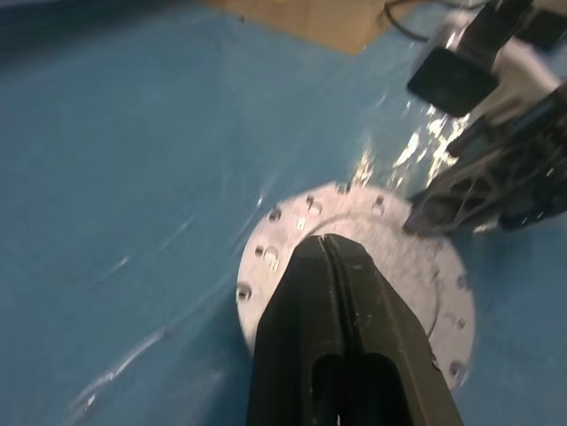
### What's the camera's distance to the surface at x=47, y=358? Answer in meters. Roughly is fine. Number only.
0.14

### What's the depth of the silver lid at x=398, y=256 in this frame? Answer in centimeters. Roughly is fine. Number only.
16

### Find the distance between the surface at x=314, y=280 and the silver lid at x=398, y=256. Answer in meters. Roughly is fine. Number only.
0.09

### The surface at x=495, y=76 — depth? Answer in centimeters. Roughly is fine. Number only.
18

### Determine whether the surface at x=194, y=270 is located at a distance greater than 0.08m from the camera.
Yep.

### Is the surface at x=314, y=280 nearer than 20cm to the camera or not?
Yep.

